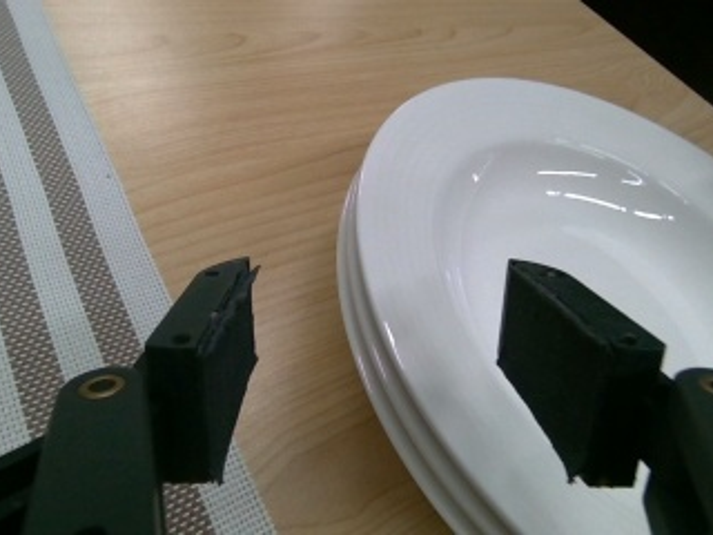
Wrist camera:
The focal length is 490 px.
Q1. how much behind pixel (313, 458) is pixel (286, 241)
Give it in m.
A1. 0.045 meters

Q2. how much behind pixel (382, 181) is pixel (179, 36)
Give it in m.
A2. 0.097 meters

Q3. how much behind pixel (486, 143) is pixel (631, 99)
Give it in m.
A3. 0.202 meters

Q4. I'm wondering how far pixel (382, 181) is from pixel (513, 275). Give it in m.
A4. 0.067 meters

